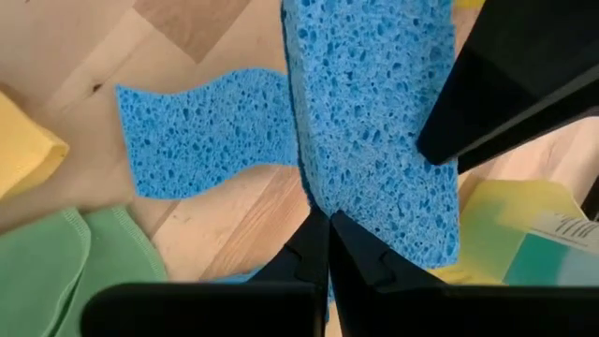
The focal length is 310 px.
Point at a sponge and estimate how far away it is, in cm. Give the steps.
Position in the image: (212, 130)
Endpoints: (202, 86), (215, 184)
Apparent size = √((215 - 202)² + (184 - 86)²) = 99 px
Physical size ≈ 6.0 cm
Distance = focal length · physical size / apparent size = 310 · 6.0 / 99 = 18.8 cm
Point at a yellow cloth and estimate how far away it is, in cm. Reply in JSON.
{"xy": [34, 150], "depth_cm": 15.2}
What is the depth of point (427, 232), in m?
0.12
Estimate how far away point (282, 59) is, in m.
0.22
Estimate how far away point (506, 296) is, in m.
0.04
